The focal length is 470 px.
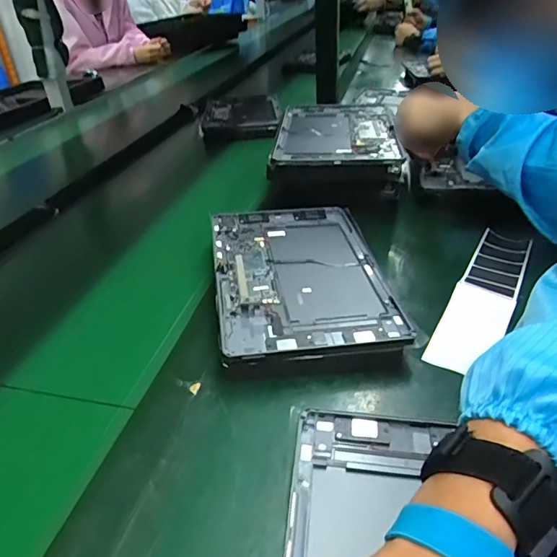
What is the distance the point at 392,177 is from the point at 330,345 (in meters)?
0.30

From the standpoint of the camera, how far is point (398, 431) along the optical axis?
32.4cm

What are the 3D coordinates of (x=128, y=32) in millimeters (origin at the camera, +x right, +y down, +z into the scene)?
(-571, -939, 1798)

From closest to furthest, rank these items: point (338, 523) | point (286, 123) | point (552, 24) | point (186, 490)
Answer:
point (338, 523) → point (186, 490) → point (552, 24) → point (286, 123)

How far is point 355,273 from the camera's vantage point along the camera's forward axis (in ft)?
1.63

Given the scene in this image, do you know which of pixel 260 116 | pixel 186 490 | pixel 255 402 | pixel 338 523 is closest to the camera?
pixel 338 523

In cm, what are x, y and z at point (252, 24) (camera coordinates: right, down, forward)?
(-12.0, -118.5, 220.5)

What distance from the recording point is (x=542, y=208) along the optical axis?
1.578 ft

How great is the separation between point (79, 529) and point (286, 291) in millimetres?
259

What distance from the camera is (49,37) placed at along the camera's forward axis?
1.07 m

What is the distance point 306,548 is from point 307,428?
83mm

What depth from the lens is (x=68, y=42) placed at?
1631 millimetres

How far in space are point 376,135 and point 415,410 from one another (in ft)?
1.34

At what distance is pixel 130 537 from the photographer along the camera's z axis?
293mm

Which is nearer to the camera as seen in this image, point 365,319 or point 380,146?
point 365,319

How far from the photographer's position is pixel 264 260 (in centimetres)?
50.7

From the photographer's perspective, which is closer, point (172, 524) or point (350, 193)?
point (172, 524)

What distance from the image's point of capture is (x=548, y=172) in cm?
45.2

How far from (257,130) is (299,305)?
574mm

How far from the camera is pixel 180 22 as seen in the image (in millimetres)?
1901

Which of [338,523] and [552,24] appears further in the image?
[552,24]

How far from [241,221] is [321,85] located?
62.1cm

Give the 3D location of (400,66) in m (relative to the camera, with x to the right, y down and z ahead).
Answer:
(0.325, -0.563, 1.254)
